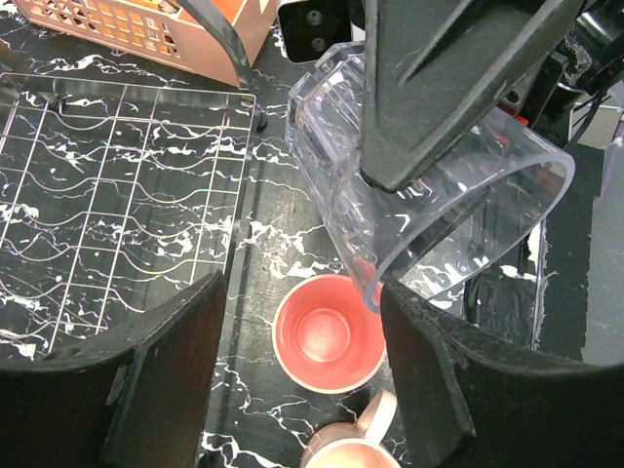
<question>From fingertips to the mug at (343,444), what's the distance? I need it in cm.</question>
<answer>21.5</answer>
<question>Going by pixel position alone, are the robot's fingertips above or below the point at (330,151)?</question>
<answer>below</answer>
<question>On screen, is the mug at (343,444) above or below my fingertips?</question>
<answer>below</answer>
